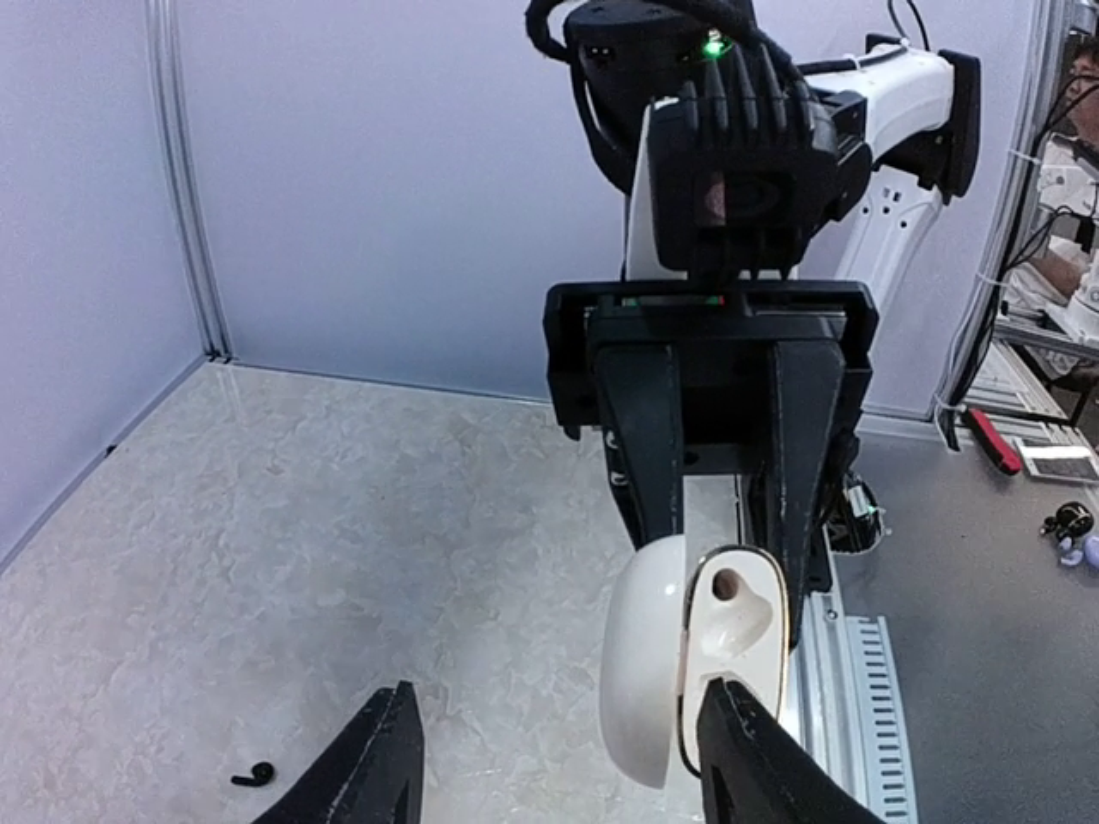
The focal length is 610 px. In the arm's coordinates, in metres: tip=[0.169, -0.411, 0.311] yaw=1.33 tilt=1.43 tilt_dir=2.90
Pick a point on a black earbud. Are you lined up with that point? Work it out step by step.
Black earbud: at (261, 773)
Where the gripper would land if lowered vertically: below the picture
Error right in the picture ≈ -0.191 m
Error up in the picture ≈ 0.085 m
Picture right, in the arm's axes = (cos(yaw), sin(yaw)) = (cos(1.33), sin(1.33)) = (0.238, 0.971)
Picture up, in the arm's axes = (-sin(yaw), cos(yaw)) = (-0.971, 0.238)
Move = error right × picture right + error up × picture up = -0.191 × (0.238, 0.971) + 0.085 × (-0.971, 0.238) = (-0.128, -0.165) m
New position = tip + move = (0.169, -0.411) + (-0.128, -0.165) = (0.041, -0.576) m
Length of the move = √((-0.128)² + (-0.165)²) = 0.209 m
Lined up (within 0.02 m)? 0.209 ≥ 0.02, so no
